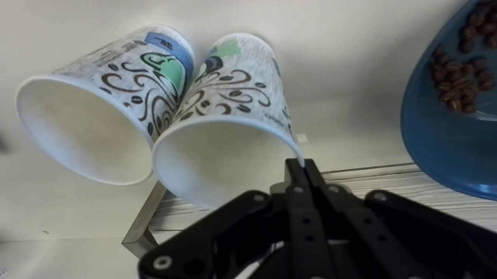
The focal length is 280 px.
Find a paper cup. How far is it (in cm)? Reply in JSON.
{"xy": [97, 107], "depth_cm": 21.5}
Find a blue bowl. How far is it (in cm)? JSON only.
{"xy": [449, 138], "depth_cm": 22.9}
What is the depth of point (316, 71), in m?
0.24
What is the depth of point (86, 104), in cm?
20.8
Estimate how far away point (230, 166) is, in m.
0.19
